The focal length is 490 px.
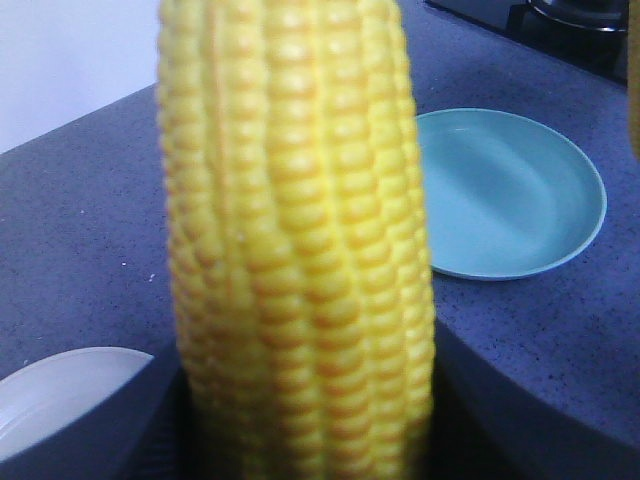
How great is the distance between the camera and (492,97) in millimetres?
549

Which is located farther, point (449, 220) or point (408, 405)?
point (449, 220)

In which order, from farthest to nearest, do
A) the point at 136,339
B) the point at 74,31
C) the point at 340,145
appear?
the point at 74,31 → the point at 136,339 → the point at 340,145

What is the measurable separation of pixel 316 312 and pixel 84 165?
525 mm

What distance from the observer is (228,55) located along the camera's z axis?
0.269 ft

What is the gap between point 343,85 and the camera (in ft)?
0.279

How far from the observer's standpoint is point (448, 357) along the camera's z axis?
3.85 inches

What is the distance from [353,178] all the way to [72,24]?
57.9 cm

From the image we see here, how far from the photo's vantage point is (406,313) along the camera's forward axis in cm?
9.4

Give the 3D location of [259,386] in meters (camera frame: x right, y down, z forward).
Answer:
(-0.009, 0.030, 0.089)

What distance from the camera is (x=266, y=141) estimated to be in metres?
0.083

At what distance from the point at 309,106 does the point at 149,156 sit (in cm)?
49.1

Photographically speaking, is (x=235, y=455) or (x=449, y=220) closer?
(x=235, y=455)

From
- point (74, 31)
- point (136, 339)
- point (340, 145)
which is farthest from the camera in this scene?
point (74, 31)

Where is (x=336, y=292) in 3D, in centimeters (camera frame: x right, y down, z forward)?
(0.5, 1.3, 8.7)

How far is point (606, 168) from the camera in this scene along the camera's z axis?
0.465 m

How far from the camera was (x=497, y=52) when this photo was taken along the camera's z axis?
627mm

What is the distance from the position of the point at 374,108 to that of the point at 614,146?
0.496m

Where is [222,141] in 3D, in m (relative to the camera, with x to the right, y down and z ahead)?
(-0.015, -0.014, 0.084)

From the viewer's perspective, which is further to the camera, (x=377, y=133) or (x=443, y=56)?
(x=443, y=56)

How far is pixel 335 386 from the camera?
90 mm

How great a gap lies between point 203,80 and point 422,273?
54 millimetres
